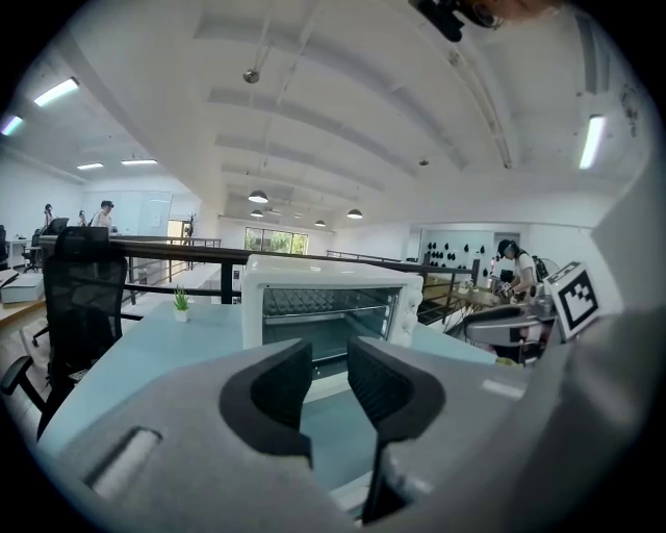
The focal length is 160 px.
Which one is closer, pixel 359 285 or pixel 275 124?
pixel 359 285

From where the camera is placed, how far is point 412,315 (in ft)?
1.241

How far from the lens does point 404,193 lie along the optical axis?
4553mm

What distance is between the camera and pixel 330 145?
329.2 centimetres

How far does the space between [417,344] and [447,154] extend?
422.0cm

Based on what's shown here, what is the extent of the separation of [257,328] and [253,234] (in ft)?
19.201

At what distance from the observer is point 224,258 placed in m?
0.684

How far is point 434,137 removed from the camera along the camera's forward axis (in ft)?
7.756

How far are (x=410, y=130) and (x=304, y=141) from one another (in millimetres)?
2384

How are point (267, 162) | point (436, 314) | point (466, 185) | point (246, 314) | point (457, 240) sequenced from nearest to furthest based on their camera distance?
point (246, 314), point (436, 314), point (466, 185), point (267, 162), point (457, 240)

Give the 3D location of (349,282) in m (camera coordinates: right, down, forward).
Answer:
(0.030, 0.035, 0.273)

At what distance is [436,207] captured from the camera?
3.776 meters

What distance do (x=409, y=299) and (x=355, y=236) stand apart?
5.716 m

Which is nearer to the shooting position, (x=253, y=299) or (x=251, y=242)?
(x=253, y=299)

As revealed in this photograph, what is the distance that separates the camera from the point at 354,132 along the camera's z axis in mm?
2797

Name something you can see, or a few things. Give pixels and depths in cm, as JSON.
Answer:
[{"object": "oven", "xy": [328, 303], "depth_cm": 55.1}]

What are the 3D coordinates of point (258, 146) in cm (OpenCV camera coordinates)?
(-182.3, -289.9, 314.5)

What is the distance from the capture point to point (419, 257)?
531.1cm
